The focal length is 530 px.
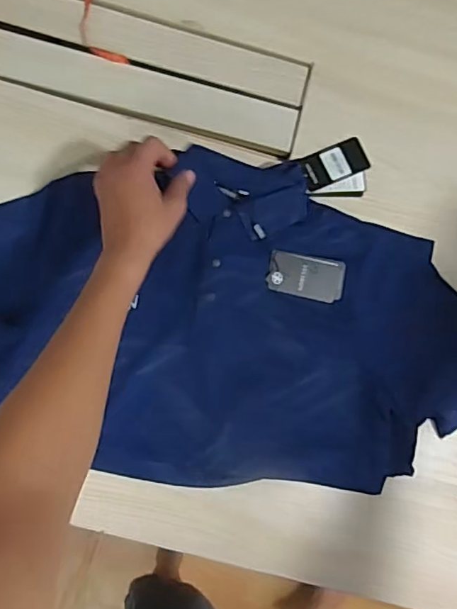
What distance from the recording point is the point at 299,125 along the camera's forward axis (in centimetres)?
75.3

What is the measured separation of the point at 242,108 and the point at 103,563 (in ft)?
3.724

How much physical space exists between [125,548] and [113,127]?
3.491 ft

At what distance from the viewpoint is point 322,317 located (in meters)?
0.708

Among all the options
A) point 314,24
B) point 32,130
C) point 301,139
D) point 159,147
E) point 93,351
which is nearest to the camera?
point 93,351

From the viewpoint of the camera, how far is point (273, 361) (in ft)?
2.255

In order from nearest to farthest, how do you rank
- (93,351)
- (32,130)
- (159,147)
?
(93,351), (159,147), (32,130)

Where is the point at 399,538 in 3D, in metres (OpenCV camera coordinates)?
(0.217, 0.301, 0.696)

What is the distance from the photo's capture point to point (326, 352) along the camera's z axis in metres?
0.695

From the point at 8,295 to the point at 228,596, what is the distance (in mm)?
1011

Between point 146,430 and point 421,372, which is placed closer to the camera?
point 146,430

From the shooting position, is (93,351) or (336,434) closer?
(93,351)

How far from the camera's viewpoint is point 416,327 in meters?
0.723

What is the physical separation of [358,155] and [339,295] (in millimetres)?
201

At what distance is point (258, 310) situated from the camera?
0.691m

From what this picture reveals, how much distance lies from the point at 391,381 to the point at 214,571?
2.781 feet

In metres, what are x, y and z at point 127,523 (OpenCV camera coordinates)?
(-0.123, 0.264, 0.626)

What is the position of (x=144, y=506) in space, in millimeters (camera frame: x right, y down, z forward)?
(-103, 246, 636)

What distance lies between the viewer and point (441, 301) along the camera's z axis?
741 mm

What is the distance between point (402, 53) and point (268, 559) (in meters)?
0.759

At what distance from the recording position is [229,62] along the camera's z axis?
77.0 centimetres

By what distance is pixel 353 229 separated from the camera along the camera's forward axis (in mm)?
723
